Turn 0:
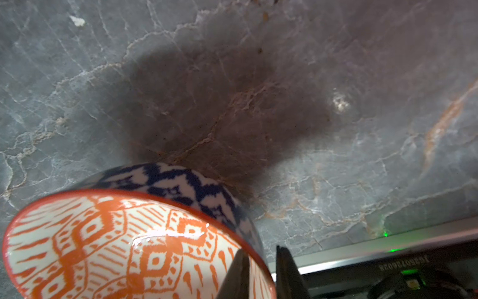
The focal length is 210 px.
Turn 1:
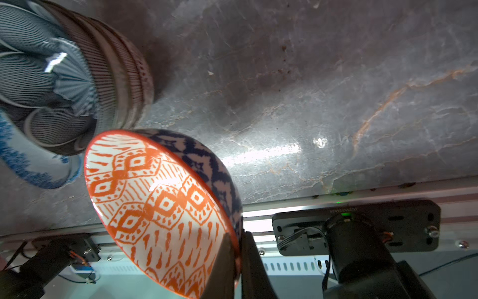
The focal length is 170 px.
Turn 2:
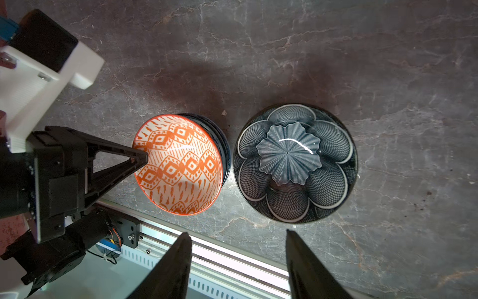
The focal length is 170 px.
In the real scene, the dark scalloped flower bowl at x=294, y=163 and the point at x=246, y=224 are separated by 164 mm, point to point.
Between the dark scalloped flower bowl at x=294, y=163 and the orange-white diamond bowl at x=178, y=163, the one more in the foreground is the dark scalloped flower bowl.
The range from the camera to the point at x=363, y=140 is 235 mm.
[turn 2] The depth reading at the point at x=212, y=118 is 285 mm.
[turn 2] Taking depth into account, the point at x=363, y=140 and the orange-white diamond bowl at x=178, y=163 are 265 mm apart.
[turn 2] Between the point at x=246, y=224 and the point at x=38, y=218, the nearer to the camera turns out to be the point at x=38, y=218.
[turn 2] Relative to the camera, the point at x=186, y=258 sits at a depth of 89 mm.
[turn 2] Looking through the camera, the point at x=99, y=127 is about 352 mm away.
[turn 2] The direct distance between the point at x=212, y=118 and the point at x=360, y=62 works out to 220 mm.
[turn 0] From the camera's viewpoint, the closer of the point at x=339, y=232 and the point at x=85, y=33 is the point at x=85, y=33.
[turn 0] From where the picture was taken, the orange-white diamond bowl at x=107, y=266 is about 135 mm away.
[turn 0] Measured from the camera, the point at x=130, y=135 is 133 mm away.
